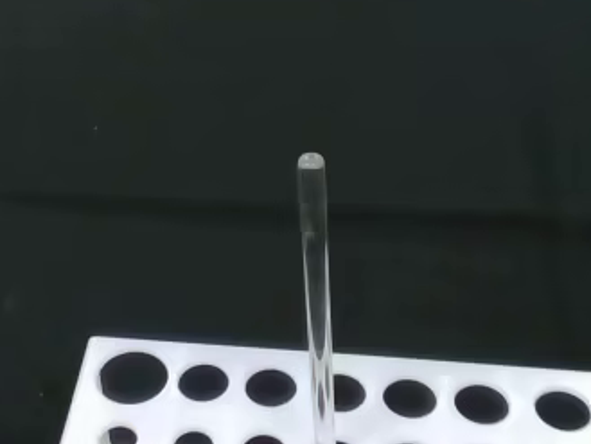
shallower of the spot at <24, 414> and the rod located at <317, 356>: The rod located at <317, 356>.
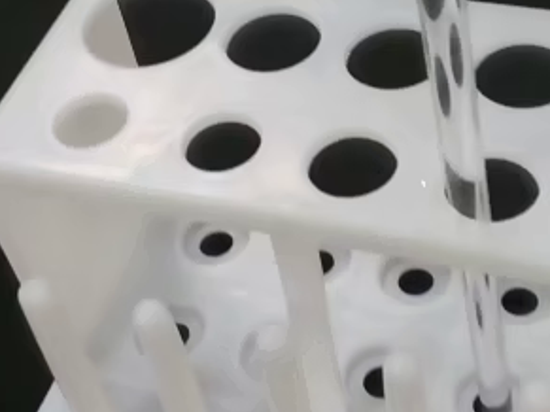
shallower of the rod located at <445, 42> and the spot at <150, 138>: The rod located at <445, 42>.
